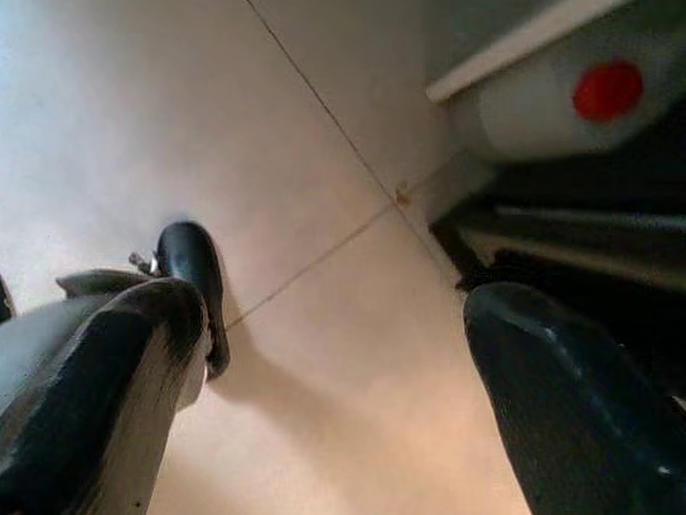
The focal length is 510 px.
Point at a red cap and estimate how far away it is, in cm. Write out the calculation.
Location: (608, 91)
Edge pixels: (596, 67), (618, 117)
Size in the image = √((618 - 596)² + (117 - 67)²) = 55 px
Real size ≈ 4.4 cm
Depth = focal length · real size / size in the image = 510 · 4.4 / 55 = 40.8 cm
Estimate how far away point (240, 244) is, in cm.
62.9
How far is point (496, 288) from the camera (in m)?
0.092
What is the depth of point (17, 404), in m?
0.063
